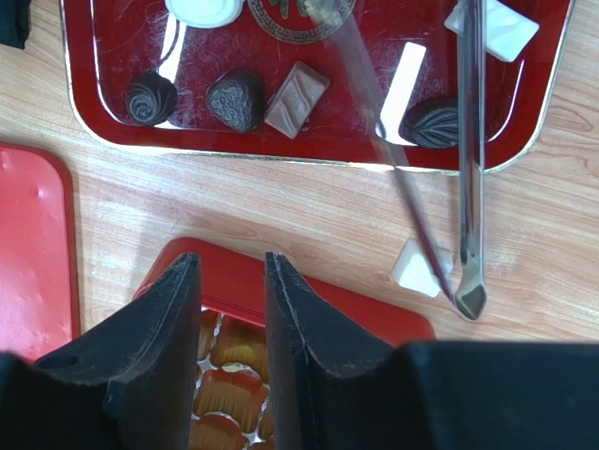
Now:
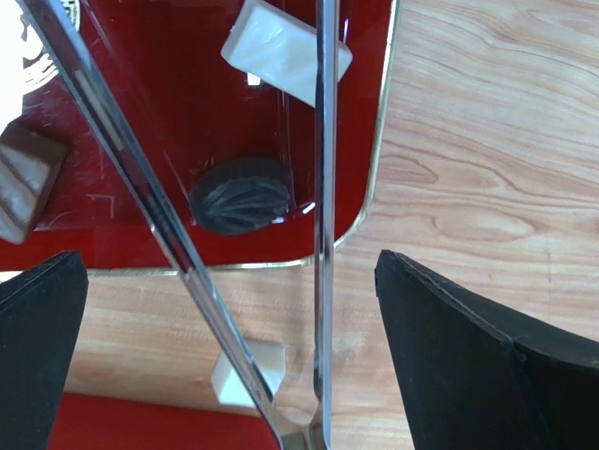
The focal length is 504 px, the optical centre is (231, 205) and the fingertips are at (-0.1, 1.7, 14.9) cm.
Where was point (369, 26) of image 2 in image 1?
[553, 10]
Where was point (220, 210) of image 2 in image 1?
[429, 128]
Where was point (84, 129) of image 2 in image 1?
[343, 69]
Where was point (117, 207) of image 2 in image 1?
[354, 124]
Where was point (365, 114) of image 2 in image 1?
[542, 72]
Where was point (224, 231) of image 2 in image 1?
[429, 143]
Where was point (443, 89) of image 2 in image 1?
out of view
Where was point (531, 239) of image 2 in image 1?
out of view
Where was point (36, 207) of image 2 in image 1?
[309, 114]
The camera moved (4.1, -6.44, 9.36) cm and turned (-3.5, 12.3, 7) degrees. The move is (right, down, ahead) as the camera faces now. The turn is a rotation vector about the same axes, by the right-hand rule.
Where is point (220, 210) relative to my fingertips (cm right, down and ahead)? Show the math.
In image 1: (429, 128)
Lens distortion: small
Corrected for the turn = (429, 128) rotated by (3.5, -12.3, -7) degrees = (302, 85)
Disparity in y = 85 − 210 = -125 px
Pixels from centre = 85 − 205 = -120 px
Depth = (focal length × move down − pixels from centre × move ahead) ÷ disparity = (504 × (-6.44) − (-120) × 9.36) ÷ (-125) = (-3245.76 − (-1123.2)) ÷ (-125) = -2122.56 ÷ (-125) = 17.0 cm
Right of the camera = (x − centre x) × depth ÷ focal length = (220 − 231) × 17.0 ÷ 504 = -0.4 cm
Down from the camera = (y − centre y) × depth ÷ focal length = (210 − 205) × 17.0 ÷ 504 = 0.2 cm
From the fingertips = (right, down, depth) − fingertips = (-0.4, 0.2, 17.0) − (-0.1, 1.7, 14.9) = (-0.3, -1.5, 2.1) cm
Would the fingertips close on that exact spot? no
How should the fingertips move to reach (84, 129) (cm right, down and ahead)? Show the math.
In image 1: (343, 69)
Lens distortion: small
Corrected for the turn = (343, 69) rotated by (3.5, -12.3, -7) degrees = (215, 32)
Disparity in x = 215 − 84 = 131 px
Pixels from centre = 215 − 231 = -16 px
Depth = (focal length × move right − pixels from centre × move ahead) ÷ disparity = (504 × 4.1 − (-16) × 9.36) ÷ 131 = (2066.4 − (-149.76)) ÷ 131 = 2216.16 ÷ 131 = 16.9 cm
Right of the camera = (x − centre x) × depth ÷ focal length = (84 − 231) × 16.9 ÷ 504 = -4.9 cm
Down from the camera = (y − centre y) × depth ÷ focal length = (129 − 205) × 16.9 ÷ 504 = -2.5 cm
From the fingertips = (right, down, depth) − fingertips = (-4.9, -2.5, 16.9) − (-0.1, 1.7, 14.9) = (-4.8, -4.2, 2.0) cm
Would the fingertips close on that exact spot? no
